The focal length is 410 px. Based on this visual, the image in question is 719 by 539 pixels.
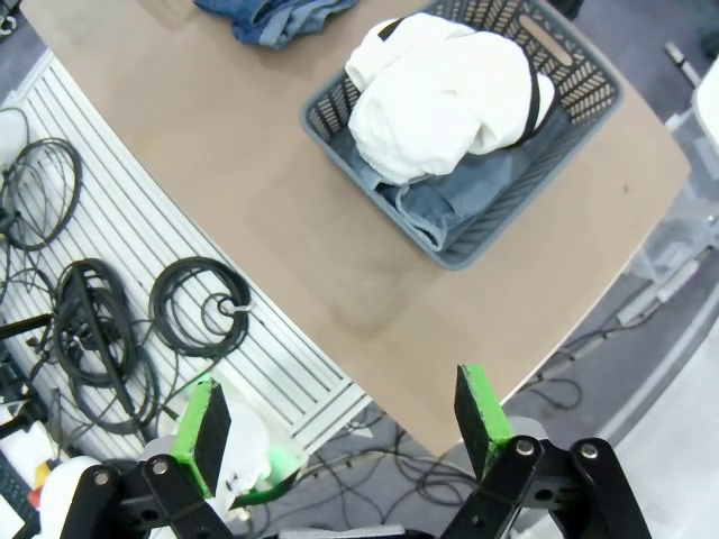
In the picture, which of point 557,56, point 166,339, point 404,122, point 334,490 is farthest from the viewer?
point 334,490

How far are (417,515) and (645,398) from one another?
3.493 ft

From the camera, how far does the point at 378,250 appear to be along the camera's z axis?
501 mm

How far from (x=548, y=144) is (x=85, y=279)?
2.625 feet

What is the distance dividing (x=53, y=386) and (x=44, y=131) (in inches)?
21.50

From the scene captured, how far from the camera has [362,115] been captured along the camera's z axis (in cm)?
37.3

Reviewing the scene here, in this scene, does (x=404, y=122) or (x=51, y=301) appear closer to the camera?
(x=404, y=122)

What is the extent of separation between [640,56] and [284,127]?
1.739 meters

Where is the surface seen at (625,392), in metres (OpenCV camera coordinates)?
(1.089, 0.467, 1.388)

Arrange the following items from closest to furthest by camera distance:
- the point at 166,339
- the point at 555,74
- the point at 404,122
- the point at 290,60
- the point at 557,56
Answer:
the point at 404,122 → the point at 557,56 → the point at 555,74 → the point at 290,60 → the point at 166,339

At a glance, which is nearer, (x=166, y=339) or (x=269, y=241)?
(x=269, y=241)

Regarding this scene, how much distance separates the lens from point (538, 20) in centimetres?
37.8

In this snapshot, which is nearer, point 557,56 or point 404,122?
point 404,122

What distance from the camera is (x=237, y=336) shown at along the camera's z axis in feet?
2.104

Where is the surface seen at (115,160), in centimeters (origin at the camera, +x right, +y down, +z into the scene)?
(-45.8, -22.2, 64.8)

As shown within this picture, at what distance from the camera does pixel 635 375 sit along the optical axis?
1.383 m

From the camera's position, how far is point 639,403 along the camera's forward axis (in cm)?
136.1

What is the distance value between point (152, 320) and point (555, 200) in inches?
26.07

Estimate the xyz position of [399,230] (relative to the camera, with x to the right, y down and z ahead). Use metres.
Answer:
(0.048, -0.059, 0.499)

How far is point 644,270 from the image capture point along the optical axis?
127.3 centimetres

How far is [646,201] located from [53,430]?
117.0cm

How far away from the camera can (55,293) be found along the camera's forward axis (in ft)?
2.121

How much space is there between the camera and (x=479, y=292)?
499mm
